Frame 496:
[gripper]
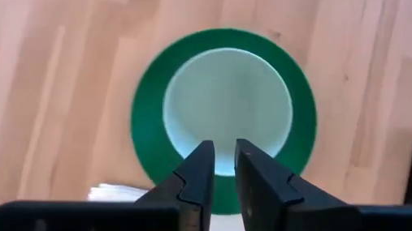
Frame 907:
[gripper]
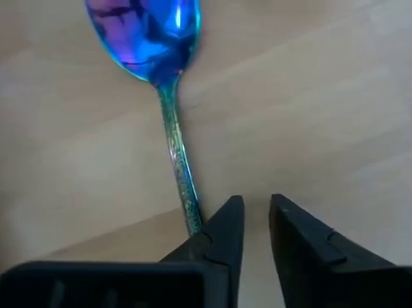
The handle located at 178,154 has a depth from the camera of 11.5 centimeters.
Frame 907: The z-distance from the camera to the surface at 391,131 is 10.2 centimeters.
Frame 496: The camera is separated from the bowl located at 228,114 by 37.8 centimeters.
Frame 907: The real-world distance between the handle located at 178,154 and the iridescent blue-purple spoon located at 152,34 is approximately 4.8 centimeters.
